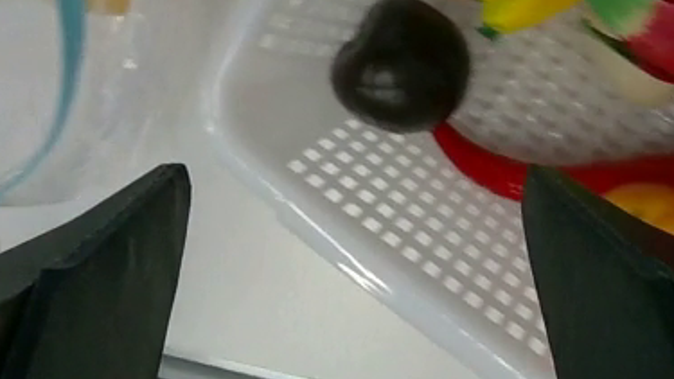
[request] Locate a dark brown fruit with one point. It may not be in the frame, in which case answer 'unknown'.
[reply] (399, 63)
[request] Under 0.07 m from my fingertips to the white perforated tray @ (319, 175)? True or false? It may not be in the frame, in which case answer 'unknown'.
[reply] false
